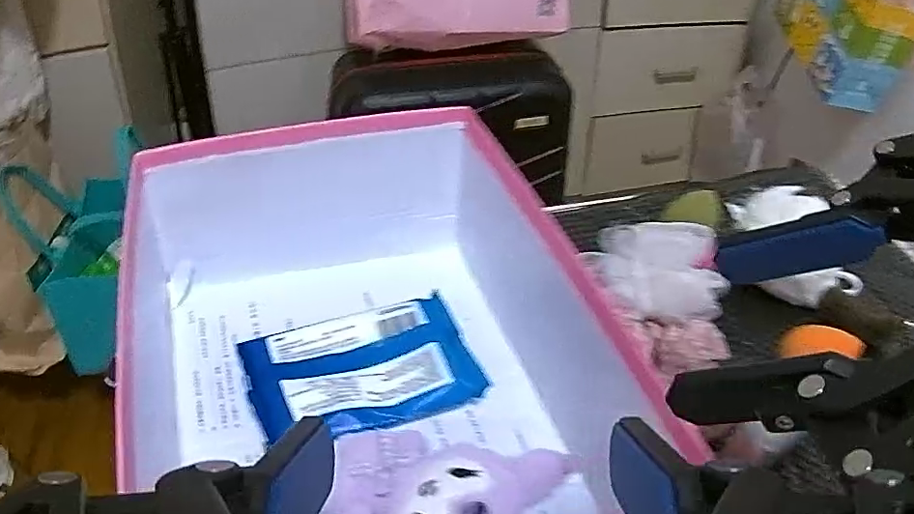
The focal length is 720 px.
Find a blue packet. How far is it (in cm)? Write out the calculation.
Location: (359, 378)
Edges: (250, 401), (466, 345)
Apparent size = √((466 - 250)² + (401 - 345)²) = 223 px
Physical size ≈ 12.3 cm
Distance from the camera = focal length · physical size / apparent size = 720 · 12.3 / 223 = 39.7 cm
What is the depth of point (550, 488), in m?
0.33
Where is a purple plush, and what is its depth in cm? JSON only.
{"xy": [437, 513], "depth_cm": 29.6}
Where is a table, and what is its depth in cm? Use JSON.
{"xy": [891, 286], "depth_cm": 48.8}
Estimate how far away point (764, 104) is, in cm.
134.8
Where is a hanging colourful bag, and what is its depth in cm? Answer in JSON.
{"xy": [847, 30], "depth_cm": 92.0}
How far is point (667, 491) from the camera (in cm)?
10.8
